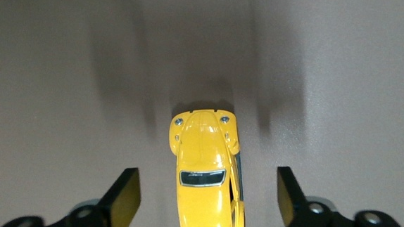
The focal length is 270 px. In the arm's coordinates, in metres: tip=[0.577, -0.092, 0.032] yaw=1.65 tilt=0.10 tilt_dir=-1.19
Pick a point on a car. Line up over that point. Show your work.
Car: at (206, 178)
Going straight down, the gripper lands at: (208, 173)
Error right in the image ~ -0.001 m
Error up in the image ~ -0.001 m
Image right, in the arm's axes = (cos(yaw), sin(yaw)) = (cos(1.65), sin(1.65)) = (-0.079, 0.997)
Image up, in the arm's axes = (-sin(yaw), cos(yaw)) = (-0.997, -0.079)
Move = error right * image right + error up * image up = -0.001 * (-0.079, 0.997) + (-0.001) * (-0.997, -0.079) = (0.001, -0.001) m
Goal = tip + move = (0.577, -0.092) + (0.001, -0.001) = (0.578, -0.093) m
Length of the move = sqrt(0.001**2 + (-0.001)**2) = 0.001 m
Lined up already (within 0.02 m)? 0.001 < 0.02, so yes
